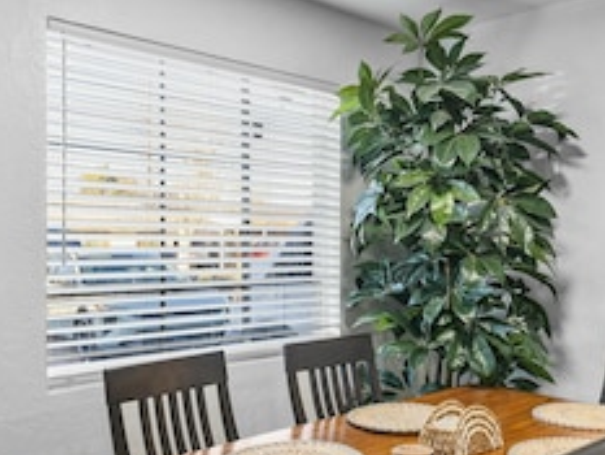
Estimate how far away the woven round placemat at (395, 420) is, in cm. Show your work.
Edges: (344, 418), (430, 418)
Actual span ≈ 27.5 cm
Span in the image = 430 - 344 = 86 px
Focal length ≈ 710 px
Distance = focal length × actual span / span in the image = 710 × 27.5 / 86 = 227.0 cm
